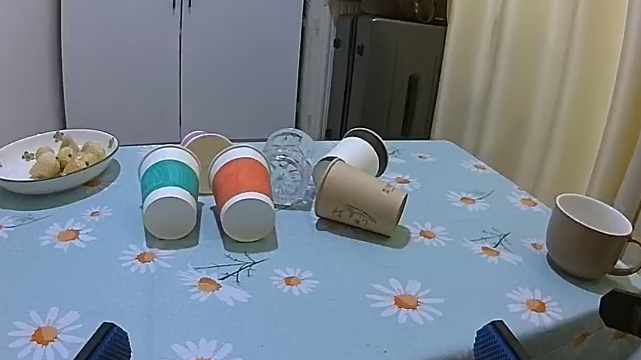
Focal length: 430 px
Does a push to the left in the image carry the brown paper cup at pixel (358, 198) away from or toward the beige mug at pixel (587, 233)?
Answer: Away from.
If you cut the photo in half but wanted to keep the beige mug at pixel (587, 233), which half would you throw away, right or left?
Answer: Left.
